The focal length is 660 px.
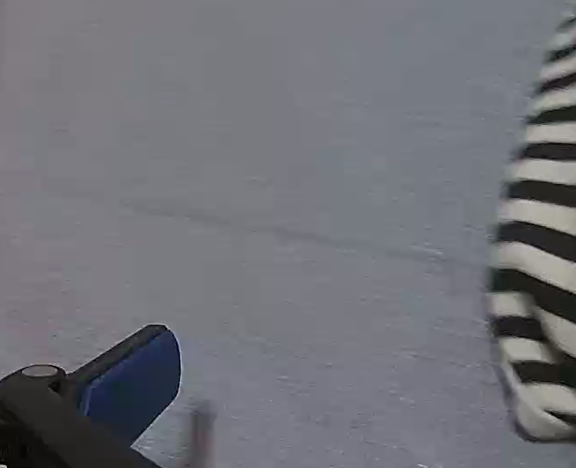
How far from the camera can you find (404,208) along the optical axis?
0.753ft

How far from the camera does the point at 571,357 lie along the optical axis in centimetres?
16.9

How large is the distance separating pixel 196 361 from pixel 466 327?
87 millimetres

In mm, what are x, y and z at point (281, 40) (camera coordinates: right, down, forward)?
(-4, -87, 288)

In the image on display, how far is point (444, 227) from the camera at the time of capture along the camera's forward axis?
0.731 ft

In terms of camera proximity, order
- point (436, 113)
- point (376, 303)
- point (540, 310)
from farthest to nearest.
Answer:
point (436, 113), point (376, 303), point (540, 310)

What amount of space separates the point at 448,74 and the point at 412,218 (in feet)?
0.245

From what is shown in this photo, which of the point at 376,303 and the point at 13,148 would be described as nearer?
the point at 376,303

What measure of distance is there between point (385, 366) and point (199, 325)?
2.46 inches

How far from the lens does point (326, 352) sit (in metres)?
0.204

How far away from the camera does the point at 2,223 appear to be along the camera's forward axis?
251 millimetres

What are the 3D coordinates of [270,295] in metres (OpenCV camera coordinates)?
(-0.006, 0.020, 0.218)

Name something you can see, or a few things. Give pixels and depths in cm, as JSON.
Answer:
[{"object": "grey bed cover", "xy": [237, 113], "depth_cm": 26.6}]

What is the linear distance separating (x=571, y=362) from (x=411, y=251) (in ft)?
0.228

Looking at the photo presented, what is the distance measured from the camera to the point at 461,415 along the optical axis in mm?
185

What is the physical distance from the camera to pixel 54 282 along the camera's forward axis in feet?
0.762

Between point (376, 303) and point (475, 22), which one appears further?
point (475, 22)

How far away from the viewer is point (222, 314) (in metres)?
0.216
